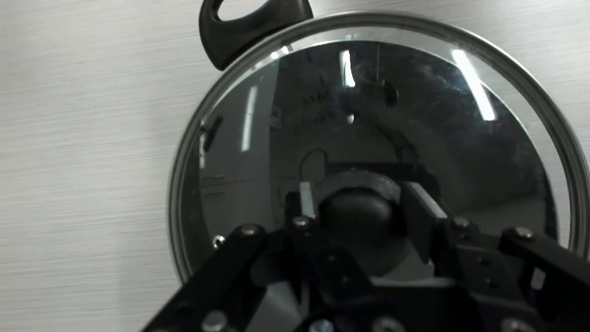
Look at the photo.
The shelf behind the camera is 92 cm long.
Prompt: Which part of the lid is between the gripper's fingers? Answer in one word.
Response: Knob

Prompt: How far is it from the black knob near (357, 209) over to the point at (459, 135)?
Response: 9.2 cm

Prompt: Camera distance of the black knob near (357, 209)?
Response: 16.4 cm

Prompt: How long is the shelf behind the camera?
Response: The shelf behind the camera is 92 cm long.

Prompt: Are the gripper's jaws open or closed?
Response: Partly open

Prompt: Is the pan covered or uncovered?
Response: The pan is covered with a glass lid.

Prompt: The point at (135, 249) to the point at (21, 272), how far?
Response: 13.5 cm

